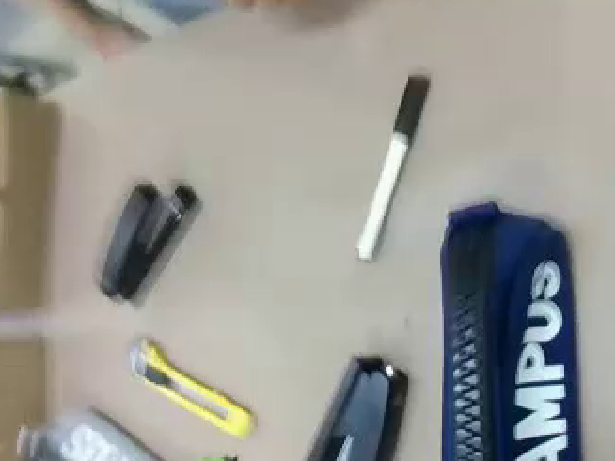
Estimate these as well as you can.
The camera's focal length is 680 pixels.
From the camera's point of view, is the spot at pixel (435, 63) more than 20cm away? Answer: Yep
closest to cam between the spot at pixel (580, 200) and the spot at pixel (38, 435)? Answer: The spot at pixel (580, 200)
Depth reading at the spot at pixel (0, 93)? Answer: Approximately 68.1cm
Distance from camera: which is greater, the spot at pixel (612, 66) or the spot at pixel (275, 354)? Answer: The spot at pixel (275, 354)
From the spot at pixel (435, 63), how far is the spot at pixel (0, 93)? Answer: Approximately 47.5cm
If I'm looking through this camera, how far away is the spot at pixel (480, 140)? Answer: Approximately 43.9cm
How far does the spot at pixel (480, 140) sit from the spot at pixel (38, 435)? Answer: Approximately 46.2cm
